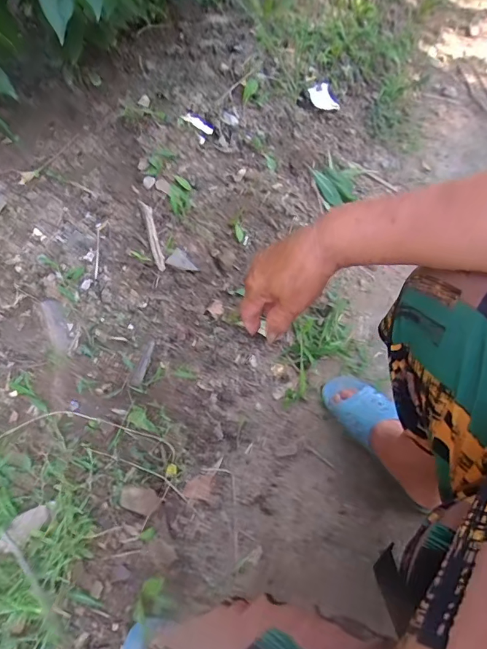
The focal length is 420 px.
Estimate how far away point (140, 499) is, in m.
0.590
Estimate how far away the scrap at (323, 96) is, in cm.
107.4
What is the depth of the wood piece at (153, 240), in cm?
73.0
